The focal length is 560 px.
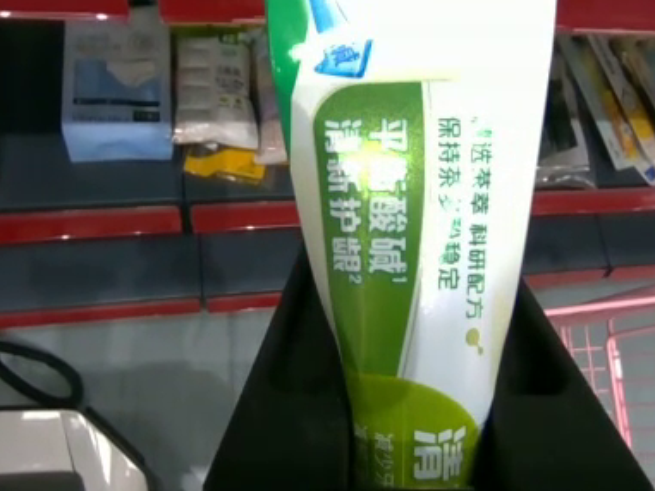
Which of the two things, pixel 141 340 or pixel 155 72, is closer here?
pixel 155 72

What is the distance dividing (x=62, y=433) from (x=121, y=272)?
0.295 m

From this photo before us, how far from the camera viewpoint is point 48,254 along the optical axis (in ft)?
3.399

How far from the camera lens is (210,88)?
0.699 m

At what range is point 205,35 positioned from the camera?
0.736 meters

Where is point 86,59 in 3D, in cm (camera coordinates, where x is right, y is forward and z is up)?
(-28.8, 67.8, 22.2)

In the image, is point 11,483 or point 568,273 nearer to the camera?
point 11,483

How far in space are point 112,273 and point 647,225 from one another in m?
1.127

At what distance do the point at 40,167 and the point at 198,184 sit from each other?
18.4 centimetres

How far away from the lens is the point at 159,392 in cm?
110.7

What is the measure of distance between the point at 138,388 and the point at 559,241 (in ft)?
3.013

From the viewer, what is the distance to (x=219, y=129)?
2.250 feet

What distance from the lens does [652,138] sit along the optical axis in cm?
79.8

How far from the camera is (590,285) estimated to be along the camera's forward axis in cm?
125.6

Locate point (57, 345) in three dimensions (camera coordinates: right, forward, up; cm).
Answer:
(-52.3, 110.0, -19.7)

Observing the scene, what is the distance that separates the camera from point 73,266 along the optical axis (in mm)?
1039

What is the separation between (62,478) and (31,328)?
35.7 centimetres

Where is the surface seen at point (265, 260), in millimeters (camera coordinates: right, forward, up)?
(-121, 1088, -32)

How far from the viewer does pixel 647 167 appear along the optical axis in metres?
0.800

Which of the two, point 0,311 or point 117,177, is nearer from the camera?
point 117,177

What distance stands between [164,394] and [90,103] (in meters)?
0.640
